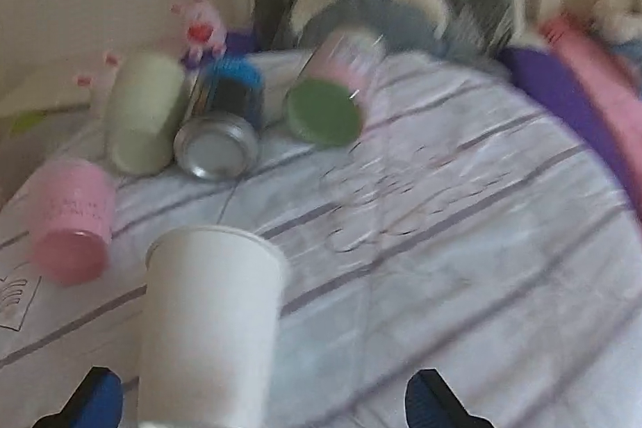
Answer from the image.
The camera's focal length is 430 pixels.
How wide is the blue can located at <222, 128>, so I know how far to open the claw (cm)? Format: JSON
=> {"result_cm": 5.7}
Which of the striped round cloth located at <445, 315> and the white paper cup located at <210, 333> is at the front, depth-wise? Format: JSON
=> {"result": "white paper cup"}
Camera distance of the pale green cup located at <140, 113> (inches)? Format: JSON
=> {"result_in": 12.9}
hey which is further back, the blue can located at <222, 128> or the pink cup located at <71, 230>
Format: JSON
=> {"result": "blue can"}
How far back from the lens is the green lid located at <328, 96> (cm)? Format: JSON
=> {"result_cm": 31.1}
